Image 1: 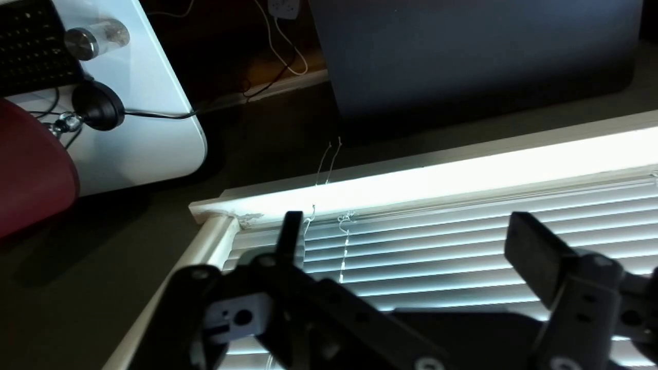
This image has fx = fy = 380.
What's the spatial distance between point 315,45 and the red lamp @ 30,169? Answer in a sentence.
It comes to 99.1cm.
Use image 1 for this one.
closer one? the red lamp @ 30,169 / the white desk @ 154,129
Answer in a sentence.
That would be the red lamp.
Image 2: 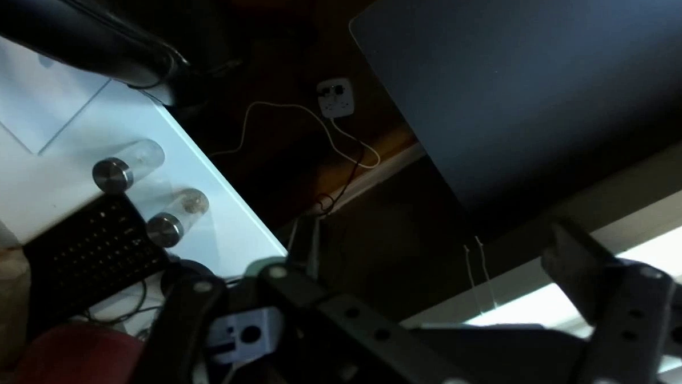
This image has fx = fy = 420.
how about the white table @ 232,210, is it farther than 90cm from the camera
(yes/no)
no
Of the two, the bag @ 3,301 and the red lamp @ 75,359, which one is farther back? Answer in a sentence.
The more distant is the bag.
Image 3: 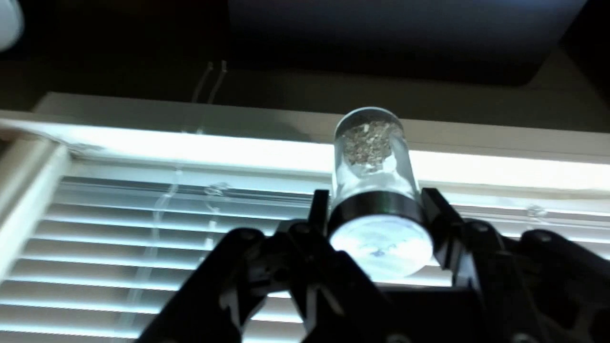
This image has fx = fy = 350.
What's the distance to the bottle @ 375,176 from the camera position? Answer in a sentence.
The camera is 15.4cm from the bottle @ 375,176.
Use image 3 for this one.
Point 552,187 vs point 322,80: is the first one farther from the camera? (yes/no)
no
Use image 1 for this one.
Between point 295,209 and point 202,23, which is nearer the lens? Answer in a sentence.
Point 295,209 sits closer.
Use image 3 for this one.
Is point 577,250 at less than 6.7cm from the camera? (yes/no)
no
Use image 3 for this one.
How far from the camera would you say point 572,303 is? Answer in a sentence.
It's roughly 10.9cm from the lens.
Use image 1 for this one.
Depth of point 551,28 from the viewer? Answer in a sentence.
That's 58.5cm.
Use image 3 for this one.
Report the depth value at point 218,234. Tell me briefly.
About 40.7cm.
